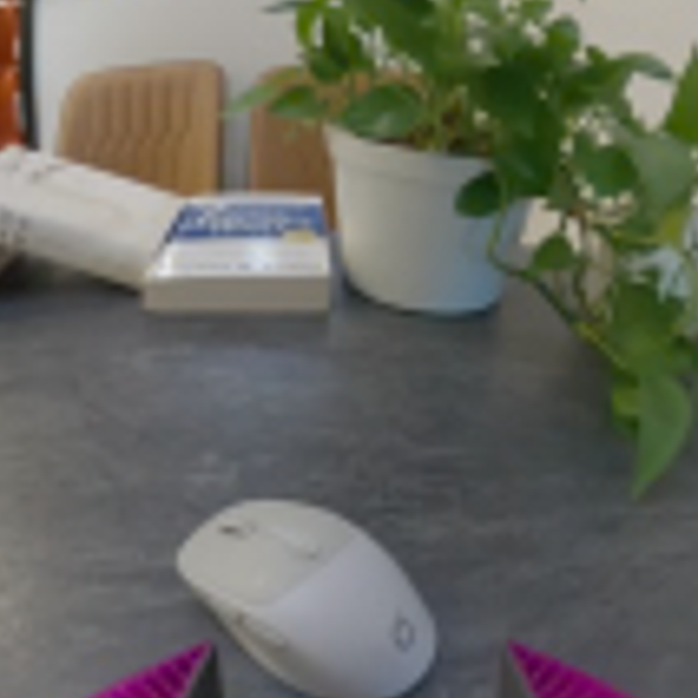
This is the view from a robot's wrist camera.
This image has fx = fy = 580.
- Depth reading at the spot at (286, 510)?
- 8.8 inches
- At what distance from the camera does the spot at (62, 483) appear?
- 10.4 inches
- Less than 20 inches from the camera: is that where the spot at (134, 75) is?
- No
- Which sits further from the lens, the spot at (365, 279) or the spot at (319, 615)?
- The spot at (365, 279)
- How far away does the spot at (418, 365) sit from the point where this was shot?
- 14.9 inches
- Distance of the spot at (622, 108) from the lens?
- 11.5 inches
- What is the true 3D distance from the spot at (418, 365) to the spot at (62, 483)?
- 9.1 inches
